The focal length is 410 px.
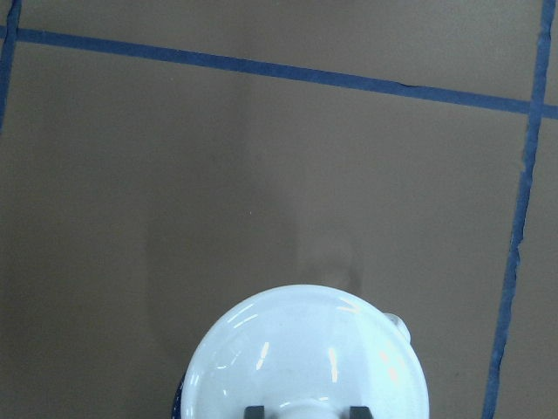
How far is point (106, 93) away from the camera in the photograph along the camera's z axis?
0.30 m

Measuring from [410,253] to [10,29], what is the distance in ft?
1.13

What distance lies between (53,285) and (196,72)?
192mm

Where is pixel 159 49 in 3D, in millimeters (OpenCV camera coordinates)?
(-89, -122, 303)

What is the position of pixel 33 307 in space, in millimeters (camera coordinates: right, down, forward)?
(-184, 72, 303)

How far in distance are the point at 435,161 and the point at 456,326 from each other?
0.404 ft

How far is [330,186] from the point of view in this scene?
302mm

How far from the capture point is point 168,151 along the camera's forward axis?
304 millimetres

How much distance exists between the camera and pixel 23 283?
0.995 feet

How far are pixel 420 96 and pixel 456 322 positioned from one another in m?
0.17

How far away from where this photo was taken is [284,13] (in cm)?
30.3

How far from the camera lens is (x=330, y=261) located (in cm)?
30.2

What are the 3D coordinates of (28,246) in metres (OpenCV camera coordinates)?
(-0.188, 0.026, 0.303)

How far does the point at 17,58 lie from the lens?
0.996 ft

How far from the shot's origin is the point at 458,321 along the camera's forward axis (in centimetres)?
30.2

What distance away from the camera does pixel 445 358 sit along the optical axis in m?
0.30

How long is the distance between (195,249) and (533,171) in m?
0.26

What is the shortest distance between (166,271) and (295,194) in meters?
0.11
